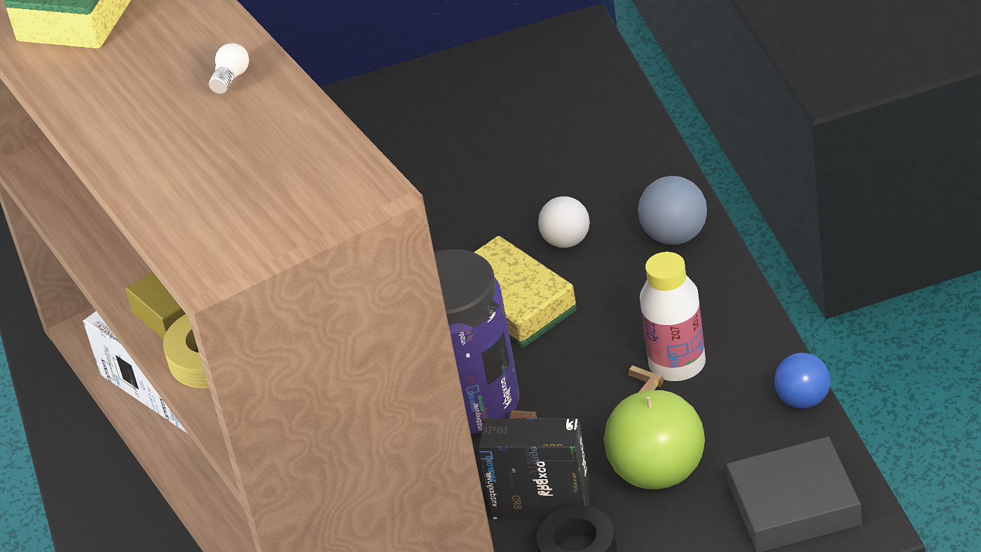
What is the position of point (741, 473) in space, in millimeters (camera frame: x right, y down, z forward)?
(186, 147, 2012)

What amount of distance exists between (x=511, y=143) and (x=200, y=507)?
1.570ft

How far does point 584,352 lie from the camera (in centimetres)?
216.5

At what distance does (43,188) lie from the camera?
2.10 m

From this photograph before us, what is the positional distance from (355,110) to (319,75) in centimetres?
5.3

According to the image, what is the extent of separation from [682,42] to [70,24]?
1667 mm

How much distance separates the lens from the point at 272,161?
1.80m

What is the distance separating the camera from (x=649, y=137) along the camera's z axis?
2349mm

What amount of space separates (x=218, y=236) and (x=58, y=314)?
0.54 m

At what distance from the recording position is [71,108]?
6.128 feet

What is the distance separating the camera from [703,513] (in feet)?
6.63

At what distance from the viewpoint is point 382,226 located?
173.7 cm

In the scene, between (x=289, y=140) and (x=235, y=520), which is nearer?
(x=289, y=140)

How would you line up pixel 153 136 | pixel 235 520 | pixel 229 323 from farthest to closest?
pixel 235 520, pixel 153 136, pixel 229 323

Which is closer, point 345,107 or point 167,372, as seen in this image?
point 167,372

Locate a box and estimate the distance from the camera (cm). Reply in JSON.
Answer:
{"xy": [533, 466], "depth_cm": 199.8}

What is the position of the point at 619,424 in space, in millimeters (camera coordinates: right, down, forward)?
(96, 111, 2013)

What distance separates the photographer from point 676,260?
2.08m
